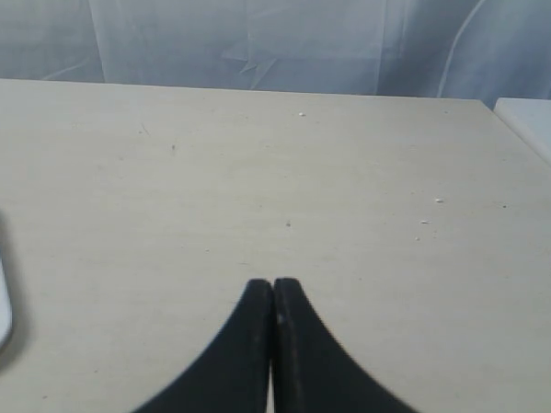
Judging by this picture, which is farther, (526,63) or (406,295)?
(526,63)

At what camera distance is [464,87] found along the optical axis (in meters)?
0.746

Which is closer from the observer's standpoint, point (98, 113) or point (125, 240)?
point (125, 240)

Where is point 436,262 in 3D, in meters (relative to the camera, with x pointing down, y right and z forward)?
(0.047, 0.134, 0.381)

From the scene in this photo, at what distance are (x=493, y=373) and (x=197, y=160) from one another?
0.338m

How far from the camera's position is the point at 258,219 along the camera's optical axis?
41.7 cm

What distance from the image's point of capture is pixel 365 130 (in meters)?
0.573

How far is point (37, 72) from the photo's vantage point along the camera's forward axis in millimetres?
748

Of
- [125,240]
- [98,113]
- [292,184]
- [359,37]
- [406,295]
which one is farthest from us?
[359,37]

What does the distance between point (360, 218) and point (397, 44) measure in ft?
1.335

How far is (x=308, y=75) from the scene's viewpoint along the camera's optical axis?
742mm

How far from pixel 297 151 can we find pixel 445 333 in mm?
268

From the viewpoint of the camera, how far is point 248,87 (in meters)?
0.756

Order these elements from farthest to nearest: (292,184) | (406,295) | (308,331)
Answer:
(292,184)
(406,295)
(308,331)

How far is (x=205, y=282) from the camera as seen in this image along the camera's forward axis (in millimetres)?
350

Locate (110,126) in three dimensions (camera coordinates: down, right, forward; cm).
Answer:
(-9.7, -20.0, 55.0)

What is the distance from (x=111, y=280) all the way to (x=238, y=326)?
285 millimetres

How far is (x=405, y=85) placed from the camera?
0.747 meters

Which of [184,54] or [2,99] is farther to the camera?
[184,54]

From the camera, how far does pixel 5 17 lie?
0.699 meters

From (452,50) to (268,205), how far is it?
1.537 ft

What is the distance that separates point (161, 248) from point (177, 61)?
1.476 feet

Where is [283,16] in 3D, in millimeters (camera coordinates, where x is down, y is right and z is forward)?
(-293, 13, 690)
